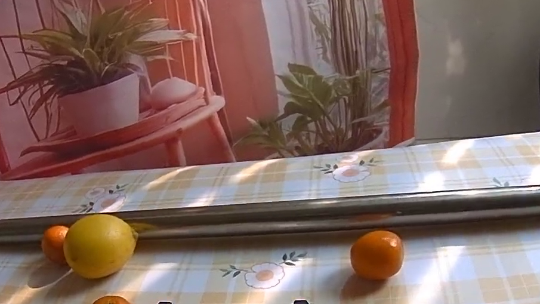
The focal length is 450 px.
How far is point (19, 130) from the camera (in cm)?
68.0
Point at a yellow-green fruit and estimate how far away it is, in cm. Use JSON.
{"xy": [98, 243], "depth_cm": 35.5}
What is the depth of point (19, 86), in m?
0.646
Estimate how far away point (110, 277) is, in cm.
37.9
